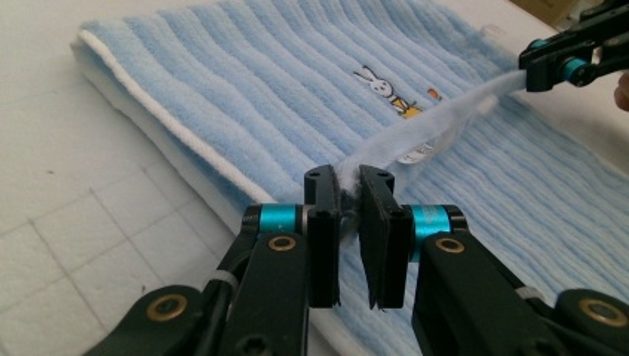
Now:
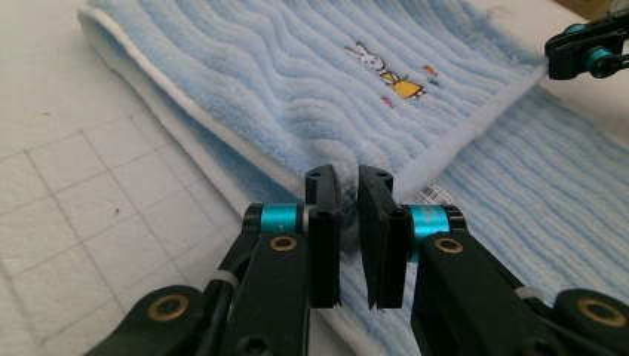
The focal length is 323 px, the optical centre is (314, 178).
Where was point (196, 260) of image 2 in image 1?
hidden
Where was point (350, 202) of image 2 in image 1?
moved
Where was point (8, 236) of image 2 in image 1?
[21, 335]
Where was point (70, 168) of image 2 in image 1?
[85, 239]
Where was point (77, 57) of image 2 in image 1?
[78, 98]
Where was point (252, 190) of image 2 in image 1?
hidden
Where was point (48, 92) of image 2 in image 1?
[49, 144]
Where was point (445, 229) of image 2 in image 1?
on the gripper
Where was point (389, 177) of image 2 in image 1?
on the gripper
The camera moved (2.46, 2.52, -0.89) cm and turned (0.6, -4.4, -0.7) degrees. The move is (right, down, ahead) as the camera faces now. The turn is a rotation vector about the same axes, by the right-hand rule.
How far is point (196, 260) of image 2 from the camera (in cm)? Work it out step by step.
Same point in image 1: hidden, so can't triangulate
Estimated depth ≈ 11.6 cm
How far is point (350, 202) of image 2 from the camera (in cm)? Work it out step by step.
Same point in image 1: it moved, so can't triangulate
Estimated depth ≈ 11.7 cm
